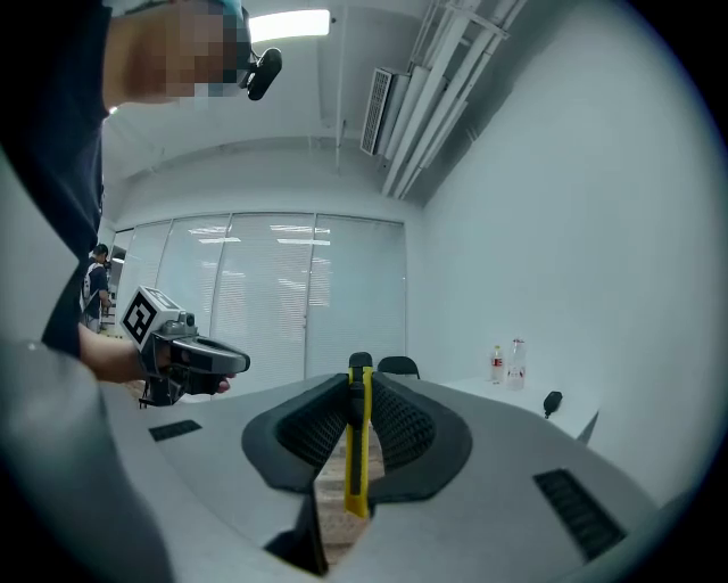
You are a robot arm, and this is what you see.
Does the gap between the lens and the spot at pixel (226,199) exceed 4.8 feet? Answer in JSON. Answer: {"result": true}
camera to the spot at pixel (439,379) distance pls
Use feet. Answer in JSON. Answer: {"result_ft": 5.2}
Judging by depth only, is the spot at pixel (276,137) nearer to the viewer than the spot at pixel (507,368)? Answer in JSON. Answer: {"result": false}
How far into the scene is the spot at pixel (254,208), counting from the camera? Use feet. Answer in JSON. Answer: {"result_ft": 6.2}
